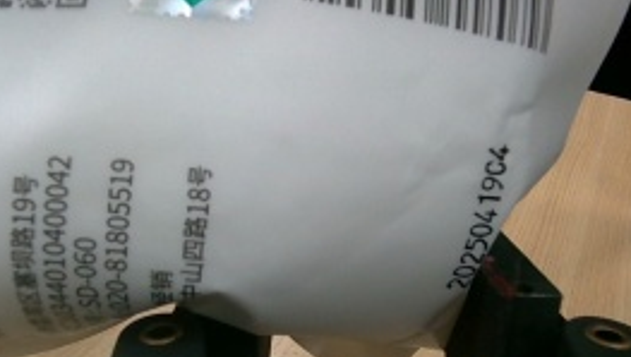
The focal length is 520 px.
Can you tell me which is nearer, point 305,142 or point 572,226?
point 305,142

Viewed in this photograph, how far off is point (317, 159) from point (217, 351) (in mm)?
31

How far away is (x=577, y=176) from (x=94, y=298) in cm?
28.7

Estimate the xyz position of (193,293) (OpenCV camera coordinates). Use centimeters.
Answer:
(-1.5, 1.4, 6.4)

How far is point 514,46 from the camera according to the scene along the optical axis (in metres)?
0.066

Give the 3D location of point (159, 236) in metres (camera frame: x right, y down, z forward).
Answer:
(-0.018, 0.007, 0.060)

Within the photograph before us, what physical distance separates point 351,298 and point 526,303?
2.3 cm

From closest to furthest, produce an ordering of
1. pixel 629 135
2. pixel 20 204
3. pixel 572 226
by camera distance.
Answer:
pixel 20 204 → pixel 572 226 → pixel 629 135

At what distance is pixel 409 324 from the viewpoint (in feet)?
0.247

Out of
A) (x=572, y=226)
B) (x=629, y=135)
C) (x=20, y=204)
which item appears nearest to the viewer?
(x=20, y=204)

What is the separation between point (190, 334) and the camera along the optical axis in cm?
6.3

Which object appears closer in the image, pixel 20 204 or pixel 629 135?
pixel 20 204

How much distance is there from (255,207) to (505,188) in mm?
33

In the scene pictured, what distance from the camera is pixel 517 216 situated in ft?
0.855

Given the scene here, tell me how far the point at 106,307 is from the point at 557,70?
0.065m

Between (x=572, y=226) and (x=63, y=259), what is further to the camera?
(x=572, y=226)

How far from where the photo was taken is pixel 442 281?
2.81 inches

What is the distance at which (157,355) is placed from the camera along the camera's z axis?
0.192ft

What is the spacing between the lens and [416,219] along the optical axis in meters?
0.066

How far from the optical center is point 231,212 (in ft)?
0.197

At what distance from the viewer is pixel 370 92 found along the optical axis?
0.205 feet

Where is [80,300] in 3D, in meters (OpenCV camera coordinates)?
(-0.029, 0.015, 0.062)
